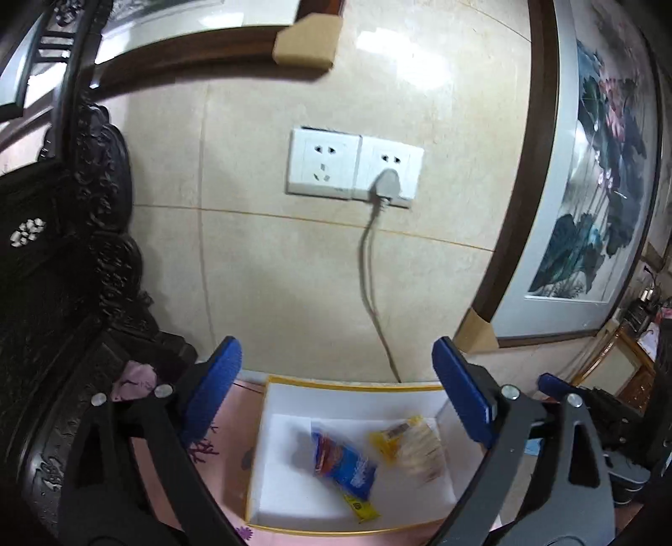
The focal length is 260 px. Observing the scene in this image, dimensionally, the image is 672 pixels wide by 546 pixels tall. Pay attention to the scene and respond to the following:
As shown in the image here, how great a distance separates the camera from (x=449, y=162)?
0.320m

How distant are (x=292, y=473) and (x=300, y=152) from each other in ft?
1.546

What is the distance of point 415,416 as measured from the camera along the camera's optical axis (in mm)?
407

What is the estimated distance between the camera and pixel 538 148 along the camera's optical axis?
10.88 inches

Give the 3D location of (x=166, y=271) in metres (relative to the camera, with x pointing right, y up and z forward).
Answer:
(-0.293, -0.006, 0.381)

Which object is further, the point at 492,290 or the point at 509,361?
the point at 509,361

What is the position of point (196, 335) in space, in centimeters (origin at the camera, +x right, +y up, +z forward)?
(-27.6, -13.4, 44.8)

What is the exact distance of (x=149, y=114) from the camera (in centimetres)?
25.9

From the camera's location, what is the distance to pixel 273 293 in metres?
0.406

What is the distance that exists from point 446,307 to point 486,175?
9.43 inches

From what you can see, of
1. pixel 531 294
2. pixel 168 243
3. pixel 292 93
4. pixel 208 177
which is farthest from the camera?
pixel 531 294

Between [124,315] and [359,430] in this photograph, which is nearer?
[124,315]

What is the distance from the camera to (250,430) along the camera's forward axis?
367mm

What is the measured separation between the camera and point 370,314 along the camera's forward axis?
17.06 inches

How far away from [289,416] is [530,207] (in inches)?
21.06

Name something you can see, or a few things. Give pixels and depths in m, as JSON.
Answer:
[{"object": "double white socket", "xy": [355, 166], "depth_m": 0.316}, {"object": "grey plug", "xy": [387, 183], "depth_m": 0.314}]

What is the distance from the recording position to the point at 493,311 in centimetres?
39.4

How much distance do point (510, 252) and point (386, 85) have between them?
0.314 meters
